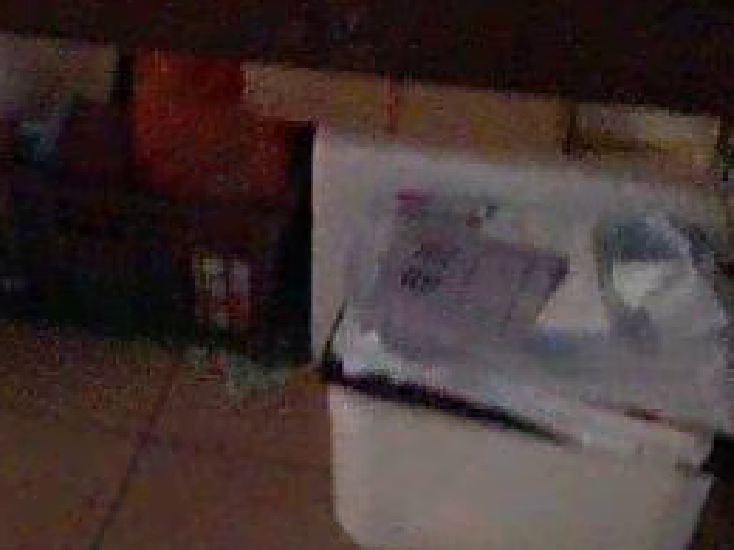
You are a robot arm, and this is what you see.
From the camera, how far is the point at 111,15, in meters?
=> 0.498
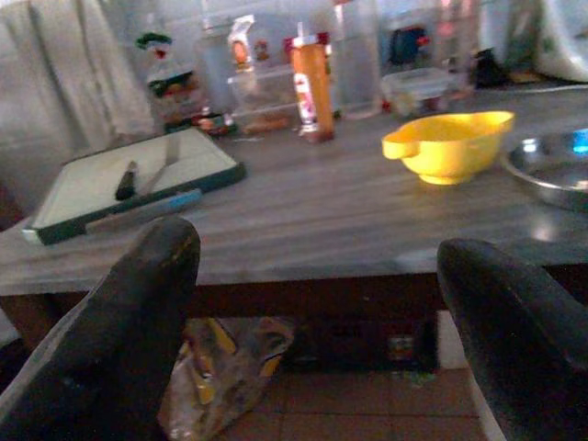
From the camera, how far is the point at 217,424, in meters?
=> 0.931
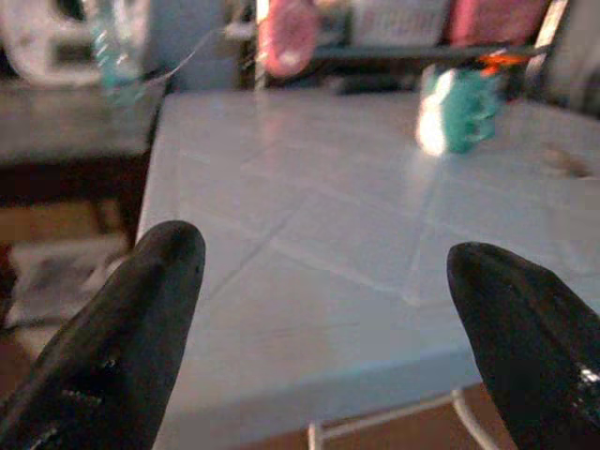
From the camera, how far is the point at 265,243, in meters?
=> 0.287
